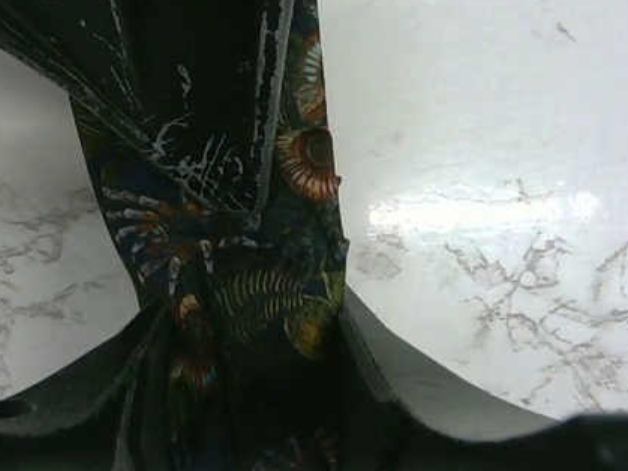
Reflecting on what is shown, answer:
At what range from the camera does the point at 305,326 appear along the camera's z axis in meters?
0.123

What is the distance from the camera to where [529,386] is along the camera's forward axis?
166mm

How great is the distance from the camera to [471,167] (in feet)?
0.486

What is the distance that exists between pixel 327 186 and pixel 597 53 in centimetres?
7.5

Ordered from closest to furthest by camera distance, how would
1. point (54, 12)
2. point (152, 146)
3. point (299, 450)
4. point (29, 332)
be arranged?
point (54, 12), point (152, 146), point (299, 450), point (29, 332)

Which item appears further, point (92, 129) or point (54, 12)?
point (92, 129)

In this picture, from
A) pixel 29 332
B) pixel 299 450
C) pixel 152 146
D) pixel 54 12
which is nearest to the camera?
pixel 54 12

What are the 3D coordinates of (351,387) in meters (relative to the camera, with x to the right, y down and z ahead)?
(0.006, 0.026, 0.104)

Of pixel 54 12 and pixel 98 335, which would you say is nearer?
pixel 54 12

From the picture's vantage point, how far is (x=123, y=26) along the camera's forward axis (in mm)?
85

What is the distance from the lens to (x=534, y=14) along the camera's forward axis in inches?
5.47

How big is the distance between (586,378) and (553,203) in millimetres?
51

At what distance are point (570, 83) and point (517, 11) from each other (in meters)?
0.021

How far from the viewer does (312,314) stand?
0.403 ft

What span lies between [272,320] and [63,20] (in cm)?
6.9

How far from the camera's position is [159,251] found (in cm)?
12.2

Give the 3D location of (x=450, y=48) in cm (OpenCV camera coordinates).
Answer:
(3.2, -4.4, 14.0)

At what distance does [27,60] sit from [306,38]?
0.051 meters

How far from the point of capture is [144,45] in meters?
0.089

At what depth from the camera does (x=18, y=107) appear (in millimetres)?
137

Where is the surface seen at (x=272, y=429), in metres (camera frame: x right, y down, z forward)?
(-0.009, 0.042, 0.128)

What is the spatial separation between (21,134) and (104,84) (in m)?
0.057

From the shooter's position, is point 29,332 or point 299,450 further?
point 29,332
